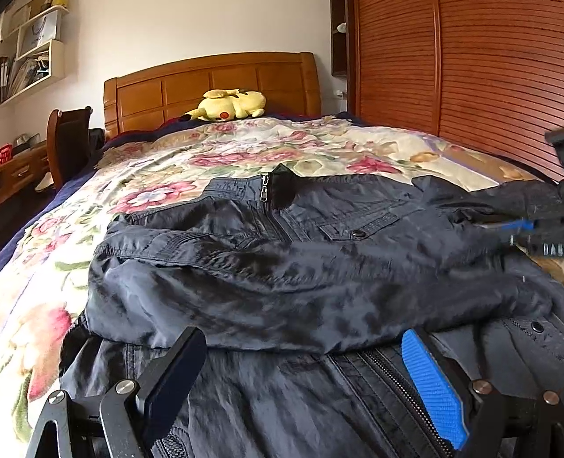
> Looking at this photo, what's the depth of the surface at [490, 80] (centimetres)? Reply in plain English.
Roughly 60.6 cm.
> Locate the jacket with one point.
[310, 427]
